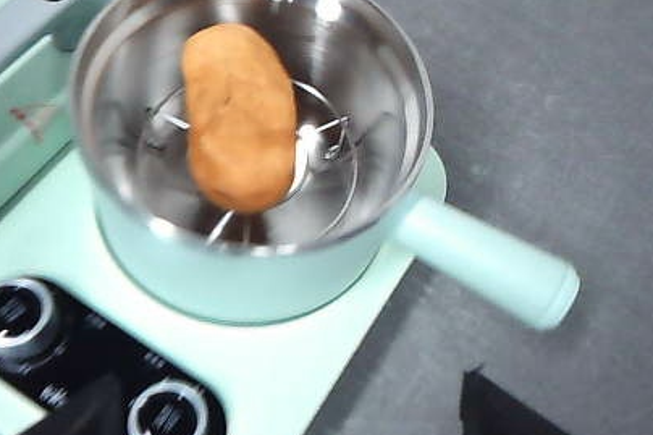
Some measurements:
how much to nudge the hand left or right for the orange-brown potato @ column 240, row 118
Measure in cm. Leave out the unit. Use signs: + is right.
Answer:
-2.1
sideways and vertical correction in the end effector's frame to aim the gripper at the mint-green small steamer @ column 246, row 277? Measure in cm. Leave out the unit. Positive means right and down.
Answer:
-1.8, 5.6
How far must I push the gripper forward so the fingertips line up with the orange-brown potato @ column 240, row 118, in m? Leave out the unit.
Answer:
0.198
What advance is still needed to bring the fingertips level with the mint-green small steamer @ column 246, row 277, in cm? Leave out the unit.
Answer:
16.6
